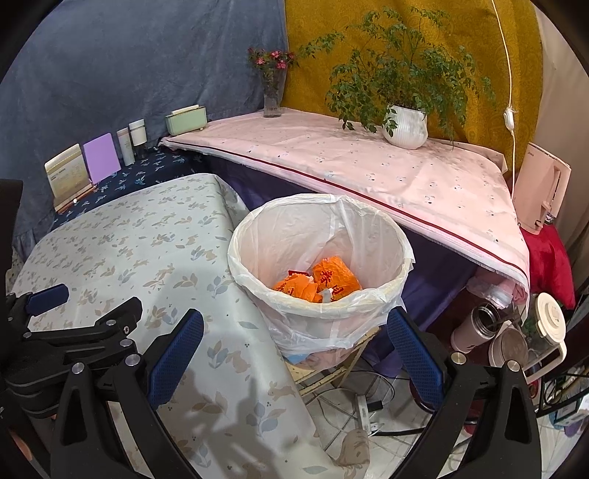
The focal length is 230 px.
am i right that the surface at x=437, y=145 is further from camera than the surface at x=337, y=214
Yes
From the camera, how far is the surface at x=381, y=342? Round it.
Approximately 76 cm
Identify whichever of the surface at x=310, y=284 and the surface at x=299, y=429 lies farther from the camera.
The surface at x=310, y=284
Depth estimate for the surface at x=335, y=72, please. Round it.
Approximately 53 cm
Straight-line distance, the surface at x=299, y=429 to the surface at x=337, y=214? Round it.
Approximately 35 cm
How far away does the surface at x=217, y=412 sit from the point where this was shot? Round it.
Approximately 15 cm
Judging from the image, how far is the surface at x=335, y=72 from the surface at x=217, y=412? Round it.
Approximately 79 cm
